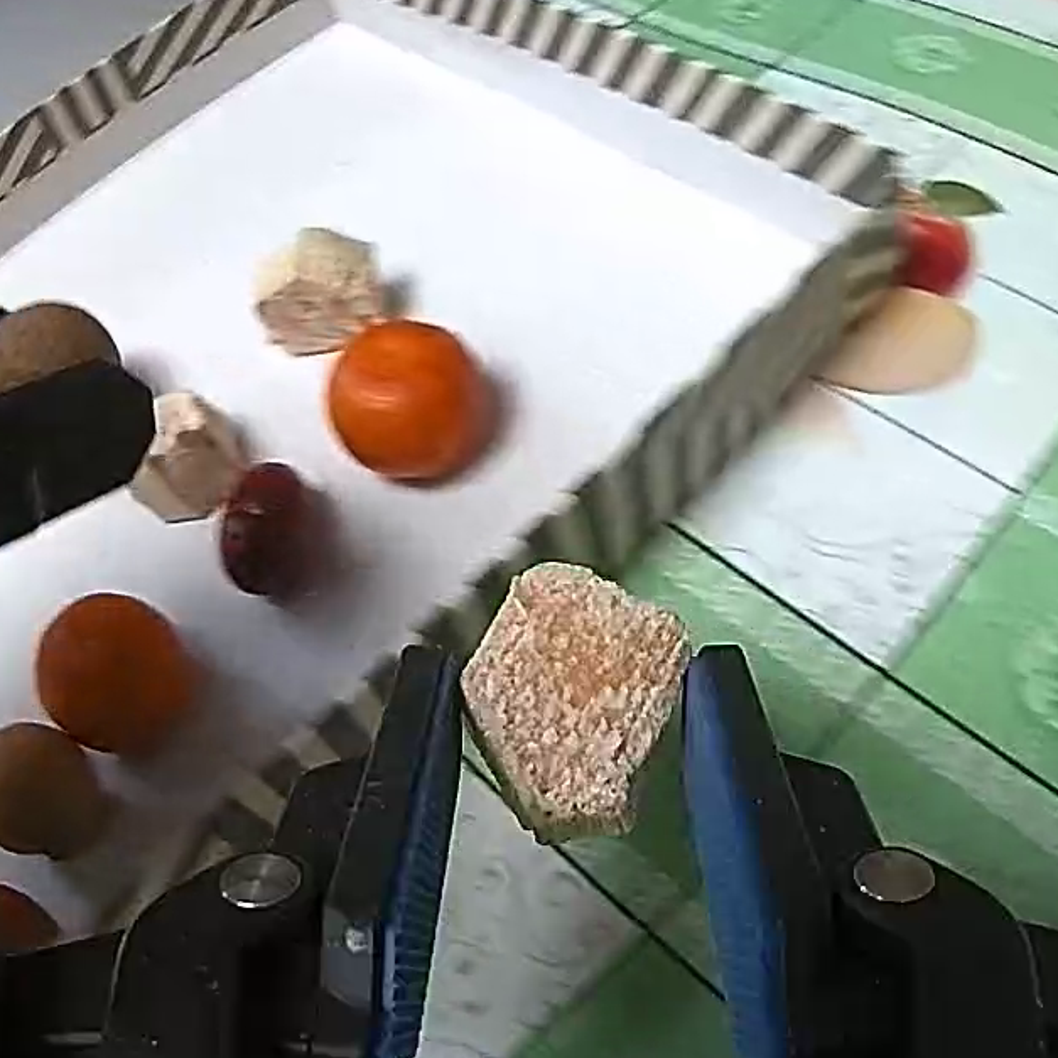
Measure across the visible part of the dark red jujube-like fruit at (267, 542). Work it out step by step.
Actual span ≈ 2.7 cm
Edges: (267, 463), (267, 596)
Apparent span = 596 - 463 = 133 px
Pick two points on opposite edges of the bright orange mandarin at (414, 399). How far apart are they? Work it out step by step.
Actual span ≈ 3.2 cm
Edges: (366, 468), (459, 337)
Apparent span = √((459 - 366)² + (468 - 337)²) = 161 px
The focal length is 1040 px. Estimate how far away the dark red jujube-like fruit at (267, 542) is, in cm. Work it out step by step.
Depth = focal length · actual span / apparent span = 1040 · 2.7 / 133 = 21.1 cm
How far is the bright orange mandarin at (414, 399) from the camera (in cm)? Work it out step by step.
Depth = focal length · actual span / apparent span = 1040 · 3.2 / 161 = 20.7 cm
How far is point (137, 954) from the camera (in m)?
0.067
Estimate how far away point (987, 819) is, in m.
0.152
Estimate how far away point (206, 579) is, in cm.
21.1
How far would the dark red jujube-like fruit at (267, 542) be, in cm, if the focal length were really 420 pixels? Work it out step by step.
Depth = focal length · actual span / apparent span = 420 · 2.7 / 133 = 8.5 cm
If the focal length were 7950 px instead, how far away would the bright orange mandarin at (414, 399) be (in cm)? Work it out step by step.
Depth = focal length · actual span / apparent span = 7950 · 3.2 / 161 = 158.0 cm
